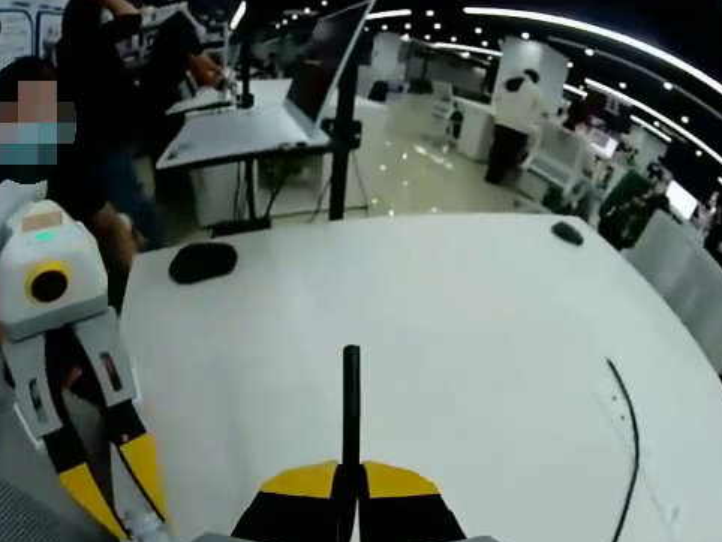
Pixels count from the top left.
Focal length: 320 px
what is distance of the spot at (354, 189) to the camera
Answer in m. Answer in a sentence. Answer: The camera sees the spot at (354, 189) at a depth of 2.088 m.
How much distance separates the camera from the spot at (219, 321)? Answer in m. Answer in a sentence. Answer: The spot at (219, 321) sits 0.347 m from the camera.
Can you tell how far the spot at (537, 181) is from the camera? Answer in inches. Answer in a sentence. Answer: The estimated depth of the spot at (537, 181) from the camera is 109.7 in.
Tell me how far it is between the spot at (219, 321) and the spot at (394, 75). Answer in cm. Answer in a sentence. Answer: The spot at (394, 75) lies at a distance from the spot at (219, 321) of about 557.8 cm.
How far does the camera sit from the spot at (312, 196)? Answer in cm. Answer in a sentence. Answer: In this image, the depth of the spot at (312, 196) is roughly 216.5 cm.
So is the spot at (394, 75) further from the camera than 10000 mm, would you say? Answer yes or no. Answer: no
